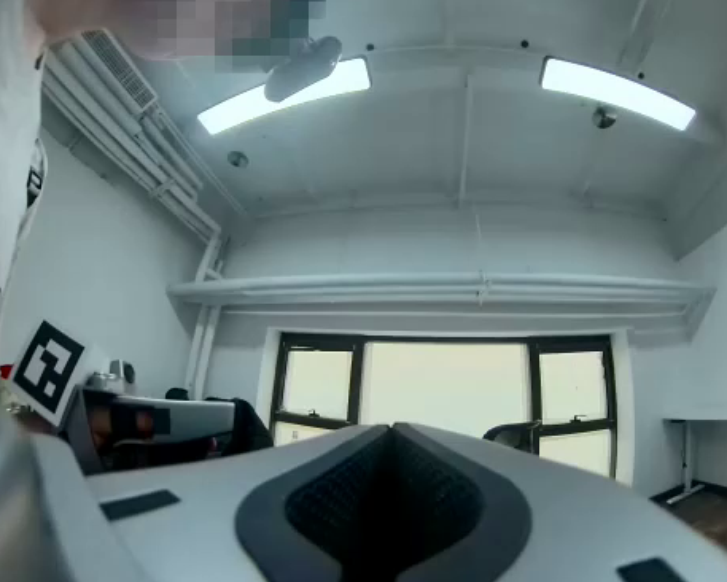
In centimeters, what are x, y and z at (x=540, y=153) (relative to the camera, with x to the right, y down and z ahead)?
(155.8, -131.5, 170.8)

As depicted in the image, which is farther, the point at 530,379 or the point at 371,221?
the point at 371,221

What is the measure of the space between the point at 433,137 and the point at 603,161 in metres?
1.691

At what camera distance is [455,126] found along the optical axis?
171.8 cm

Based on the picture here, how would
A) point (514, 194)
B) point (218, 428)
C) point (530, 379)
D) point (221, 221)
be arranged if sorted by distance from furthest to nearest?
1. point (221, 221)
2. point (514, 194)
3. point (530, 379)
4. point (218, 428)

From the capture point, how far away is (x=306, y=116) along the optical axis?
6.111 feet

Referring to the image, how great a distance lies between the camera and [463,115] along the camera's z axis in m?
1.611

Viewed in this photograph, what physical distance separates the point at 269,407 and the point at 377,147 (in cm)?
274.3

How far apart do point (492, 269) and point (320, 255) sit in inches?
63.70

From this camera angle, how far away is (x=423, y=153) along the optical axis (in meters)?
2.012

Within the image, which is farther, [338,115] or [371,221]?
[371,221]

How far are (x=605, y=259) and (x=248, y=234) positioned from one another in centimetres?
386.3

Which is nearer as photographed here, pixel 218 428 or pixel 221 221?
pixel 218 428

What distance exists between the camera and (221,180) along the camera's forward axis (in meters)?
2.575

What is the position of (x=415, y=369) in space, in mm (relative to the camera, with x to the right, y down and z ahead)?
(488, 748, 2161)

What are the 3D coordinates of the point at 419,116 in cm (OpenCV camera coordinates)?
(40.7, -143.2, 171.8)

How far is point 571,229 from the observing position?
182.5cm

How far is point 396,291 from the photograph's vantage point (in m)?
1.798

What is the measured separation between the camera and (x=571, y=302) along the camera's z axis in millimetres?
1692

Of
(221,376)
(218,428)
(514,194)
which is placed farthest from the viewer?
(221,376)

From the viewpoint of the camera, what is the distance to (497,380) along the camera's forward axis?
6.249ft

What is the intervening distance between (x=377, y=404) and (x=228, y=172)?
2.940m

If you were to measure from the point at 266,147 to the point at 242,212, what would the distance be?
33.74 inches
